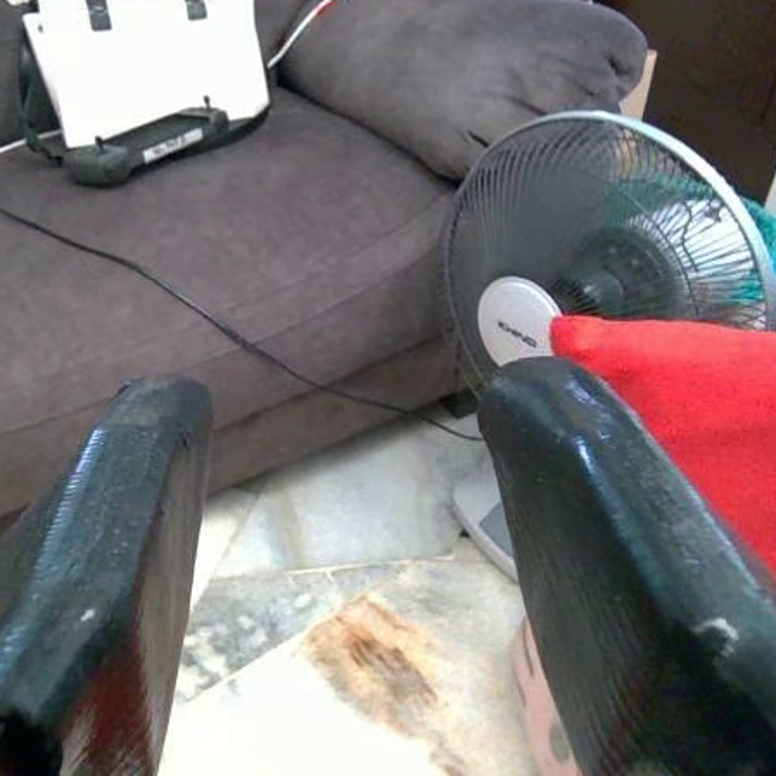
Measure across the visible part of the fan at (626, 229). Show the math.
Physical span ≈ 26.5 cm
Edges: (444, 268), (742, 205)
Span in pixels = sqrt((742 - 444)^2 + (268 - 205)^2) = 305 px
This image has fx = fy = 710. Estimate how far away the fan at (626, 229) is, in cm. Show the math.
Distance = focal length * physical span / span in pixels = 710 * 26.5 / 305 = 61.7 cm
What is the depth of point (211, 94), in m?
0.913
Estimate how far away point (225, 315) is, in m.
0.731
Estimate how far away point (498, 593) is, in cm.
85.7
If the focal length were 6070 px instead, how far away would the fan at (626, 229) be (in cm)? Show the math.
Distance = focal length * physical span / span in pixels = 6070 * 26.5 / 305 = 527.4 cm
